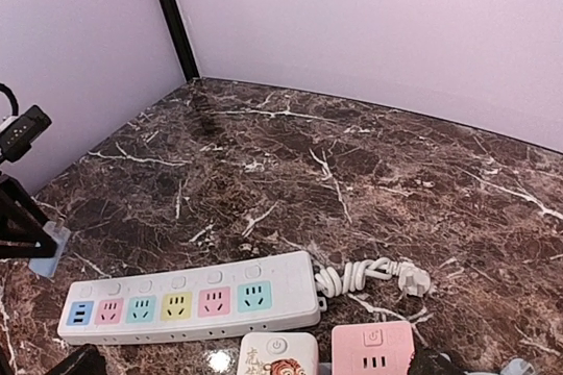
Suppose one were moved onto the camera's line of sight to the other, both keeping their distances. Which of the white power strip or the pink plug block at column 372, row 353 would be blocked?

The white power strip

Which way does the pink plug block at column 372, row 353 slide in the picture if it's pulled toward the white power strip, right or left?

Left

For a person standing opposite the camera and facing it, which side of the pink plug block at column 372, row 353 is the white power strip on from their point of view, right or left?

Right

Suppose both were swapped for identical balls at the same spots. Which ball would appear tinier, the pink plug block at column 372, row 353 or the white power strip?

The white power strip

